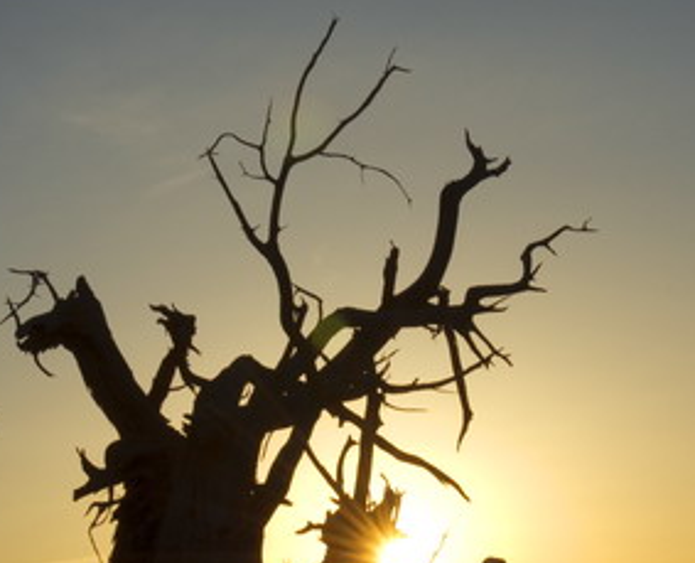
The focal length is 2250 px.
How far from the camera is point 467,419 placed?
1746cm

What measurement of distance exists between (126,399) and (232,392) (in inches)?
34.1

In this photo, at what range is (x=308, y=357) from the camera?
54.1ft

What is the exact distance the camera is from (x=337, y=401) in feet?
54.4

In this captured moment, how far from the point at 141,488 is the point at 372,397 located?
1.85 metres

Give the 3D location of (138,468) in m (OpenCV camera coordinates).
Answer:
(-1.52, 1.36, 16.34)

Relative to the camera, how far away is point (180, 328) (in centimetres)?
1690

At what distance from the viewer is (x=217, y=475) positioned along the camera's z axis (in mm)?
16028

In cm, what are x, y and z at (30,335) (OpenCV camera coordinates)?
(-233, 40, 1651)

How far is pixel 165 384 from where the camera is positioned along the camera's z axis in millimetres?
17062

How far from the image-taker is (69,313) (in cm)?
1651

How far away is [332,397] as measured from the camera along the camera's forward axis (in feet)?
54.3

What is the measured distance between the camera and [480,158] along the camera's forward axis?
55.0 ft

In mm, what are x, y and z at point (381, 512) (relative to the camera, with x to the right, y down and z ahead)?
(252, 1694, 16457)
